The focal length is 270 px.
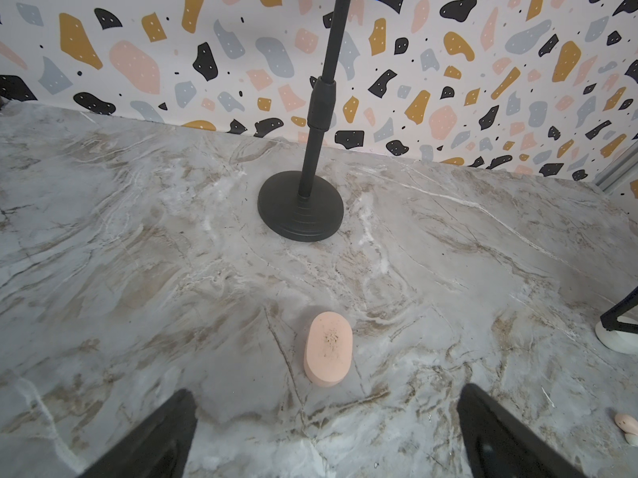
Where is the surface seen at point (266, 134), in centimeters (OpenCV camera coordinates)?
(-9.2, -17.1, 48.3)

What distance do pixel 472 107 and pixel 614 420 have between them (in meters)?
0.465

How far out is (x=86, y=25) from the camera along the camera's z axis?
35.1cm

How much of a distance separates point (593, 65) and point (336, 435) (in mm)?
679

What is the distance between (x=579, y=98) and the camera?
50.7 centimetres

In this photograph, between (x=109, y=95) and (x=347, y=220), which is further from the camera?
(x=109, y=95)

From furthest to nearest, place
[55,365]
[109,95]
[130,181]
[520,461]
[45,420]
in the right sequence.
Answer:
[109,95], [130,181], [55,365], [45,420], [520,461]

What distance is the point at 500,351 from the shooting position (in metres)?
0.291

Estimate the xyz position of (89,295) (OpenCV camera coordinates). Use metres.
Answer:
(-0.204, 0.047, 0.240)

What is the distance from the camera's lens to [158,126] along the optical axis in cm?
41.0

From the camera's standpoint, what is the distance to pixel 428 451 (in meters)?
0.216

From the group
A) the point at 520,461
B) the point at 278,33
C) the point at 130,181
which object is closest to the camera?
the point at 520,461

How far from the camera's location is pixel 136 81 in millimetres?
400

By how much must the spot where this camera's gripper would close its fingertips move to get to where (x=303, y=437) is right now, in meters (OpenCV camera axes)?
(-0.014, 0.092, 0.114)

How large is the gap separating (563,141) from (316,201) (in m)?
0.596

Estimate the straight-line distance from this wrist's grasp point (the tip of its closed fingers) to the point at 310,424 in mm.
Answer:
149

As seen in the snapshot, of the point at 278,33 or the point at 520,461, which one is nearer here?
the point at 520,461

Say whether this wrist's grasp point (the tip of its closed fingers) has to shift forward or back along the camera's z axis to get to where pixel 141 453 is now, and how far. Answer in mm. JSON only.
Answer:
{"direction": "back", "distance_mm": 28}

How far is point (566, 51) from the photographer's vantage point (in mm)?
444

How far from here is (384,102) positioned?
471mm

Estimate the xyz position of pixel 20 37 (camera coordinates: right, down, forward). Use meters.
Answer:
(-0.369, -0.233, 0.352)

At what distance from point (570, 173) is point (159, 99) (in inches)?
34.89

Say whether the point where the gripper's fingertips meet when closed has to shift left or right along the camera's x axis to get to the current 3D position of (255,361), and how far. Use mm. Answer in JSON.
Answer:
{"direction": "left", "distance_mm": 57}

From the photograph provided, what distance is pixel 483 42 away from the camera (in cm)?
42.2

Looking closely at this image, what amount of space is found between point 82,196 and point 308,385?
311 mm

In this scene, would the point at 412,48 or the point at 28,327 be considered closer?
the point at 28,327
